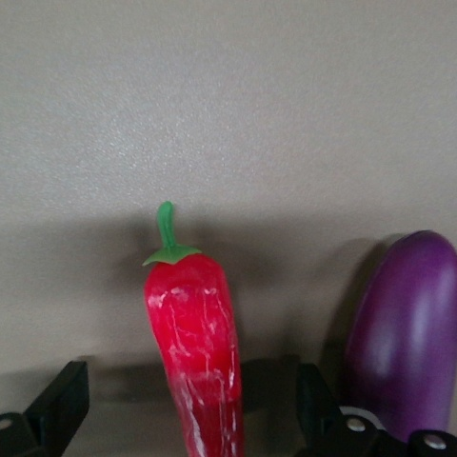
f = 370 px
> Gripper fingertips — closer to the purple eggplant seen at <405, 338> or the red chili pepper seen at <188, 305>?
red chili pepper
